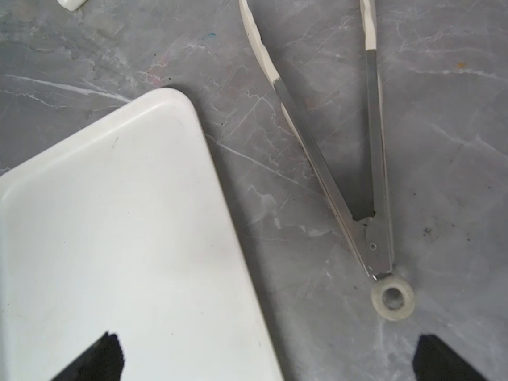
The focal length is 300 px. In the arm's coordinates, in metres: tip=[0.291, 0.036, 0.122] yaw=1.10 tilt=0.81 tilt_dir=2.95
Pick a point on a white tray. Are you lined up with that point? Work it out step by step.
White tray: at (110, 250)
Going straight down, the gripper lands at: (311, 313)
Error right in the picture ≈ -0.156 m
Error up in the picture ≈ 0.042 m
Picture right, in the arm's axes = (cos(yaw), sin(yaw)) = (cos(1.10), sin(1.10)) = (0.454, 0.891)
Picture up, in the arm's axes = (-sin(yaw), cos(yaw)) = (-0.891, 0.454)
Move = error right × picture right + error up × picture up = -0.156 × (0.454, 0.891) + 0.042 × (-0.891, 0.454) = (-0.108, -0.120) m
New position = tip + move = (0.291, 0.036) + (-0.108, -0.120) = (0.183, -0.084) m
Distance to move = √((-0.108)² + (-0.120)²) = 0.161 m
Lined up (within 0.02 m)? 0.161 ≥ 0.02, so no
